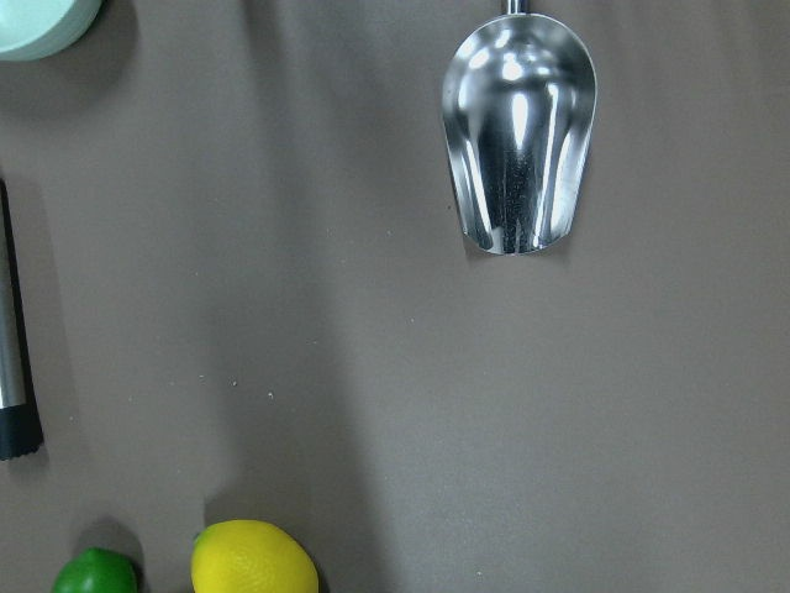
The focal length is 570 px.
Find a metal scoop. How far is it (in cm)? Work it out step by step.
Position in the image: (520, 79)
Endpoints: (444, 127), (590, 127)
Size in the image = 590 - 444 = 146 px
Physical size ~ 9.2 cm
Depth = focal length * physical size / size in the image = 570 * 9.2 / 146 = 35.9 cm
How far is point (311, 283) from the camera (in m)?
0.404
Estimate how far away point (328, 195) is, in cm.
40.4
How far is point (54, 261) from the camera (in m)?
0.414
